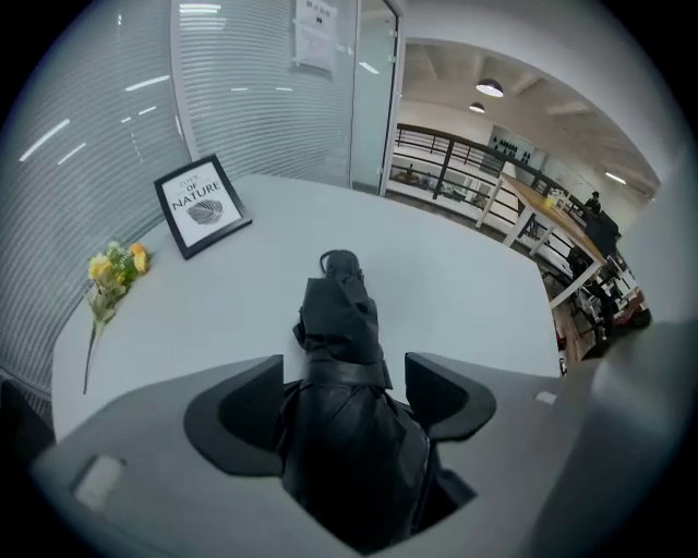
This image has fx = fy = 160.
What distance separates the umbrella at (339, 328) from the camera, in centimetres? 10.9 cm
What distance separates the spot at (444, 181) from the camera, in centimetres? 203.1 cm
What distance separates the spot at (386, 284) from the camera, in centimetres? 22.1 cm
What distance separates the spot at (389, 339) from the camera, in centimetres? 17.2 cm
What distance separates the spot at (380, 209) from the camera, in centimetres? 36.0 cm
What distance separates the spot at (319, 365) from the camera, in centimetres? 9.7 cm
